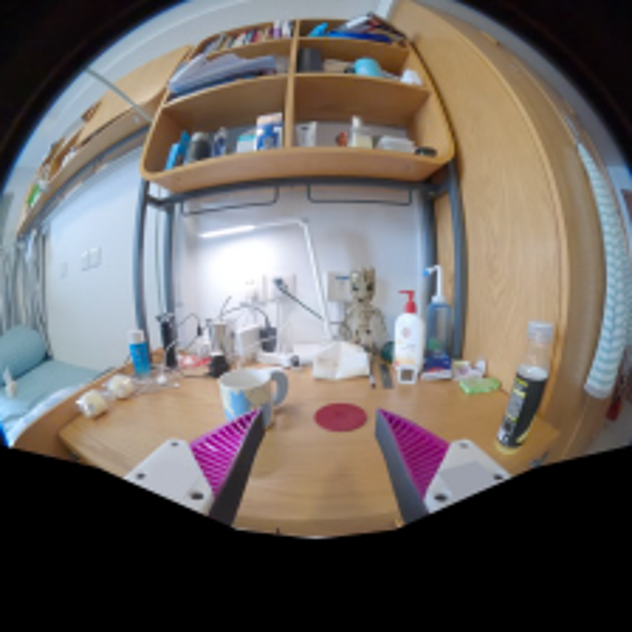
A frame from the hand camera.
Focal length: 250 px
Does the point seen at (x=249, y=393) fall at a range of less than 27 centimeters from the camera? (Y/N)
Answer:
N
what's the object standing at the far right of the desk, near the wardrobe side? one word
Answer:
Bottle
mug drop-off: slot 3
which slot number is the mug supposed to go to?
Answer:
The mug goes to slot 3.
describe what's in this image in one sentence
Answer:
A gripper with magenta ribbed fingers faces a cluttered wooden desk holding a mug, a dark red disc and several bottles, with shelves above and part of a bed on the left.
Which of the white pump bottle seen at (x=407, y=339) and the round dark red coaster seen at (x=339, y=418) is at the greater distance from the camera?
Answer:
the white pump bottle
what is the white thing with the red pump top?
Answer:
It's a pump bottle.
